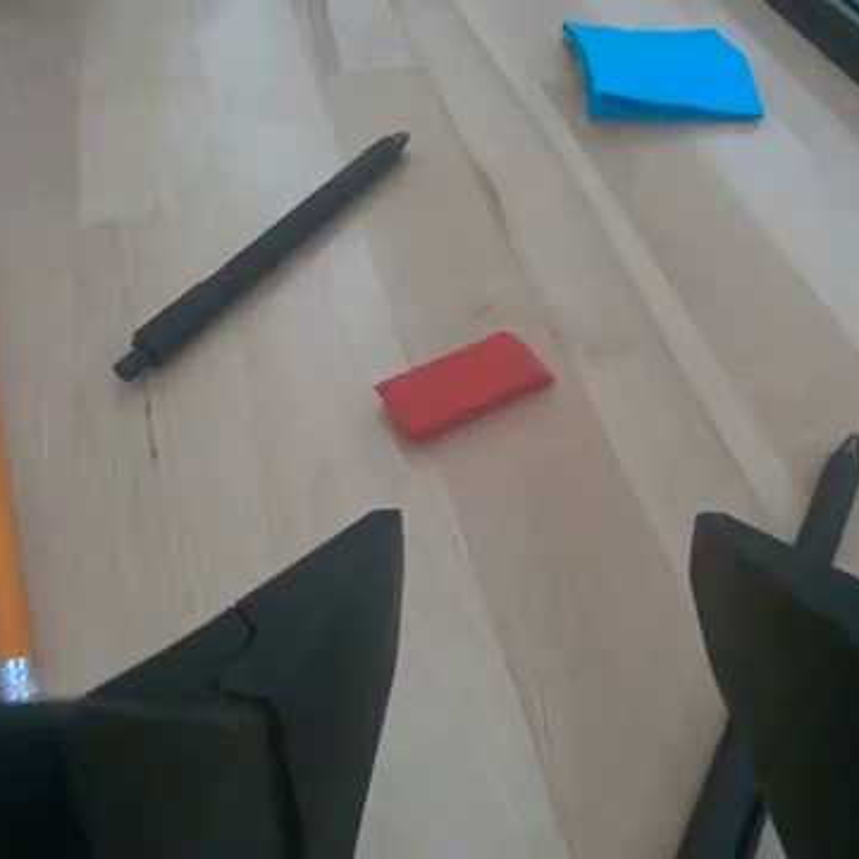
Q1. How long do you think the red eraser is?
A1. It's about 4.6 cm long.

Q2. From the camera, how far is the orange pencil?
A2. The camera is 17.4 cm from the orange pencil.

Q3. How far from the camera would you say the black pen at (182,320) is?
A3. I'd say 22.9 cm.

